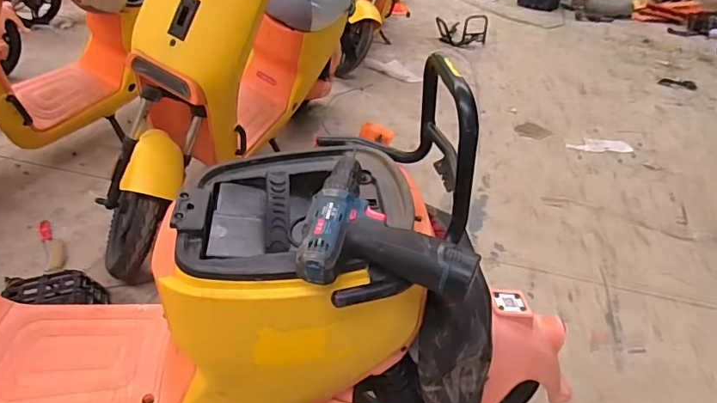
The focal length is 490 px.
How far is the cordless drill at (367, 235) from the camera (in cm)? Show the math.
Endpoints: (324, 184), (464, 299)
Actual size ≈ 20.8 cm
Size in the image = √((464 - 324)² + (299 - 184)²) = 181 px
Distance from the camera = focal length · actual size / size in the image = 490 · 20.8 / 181 = 56.3 cm
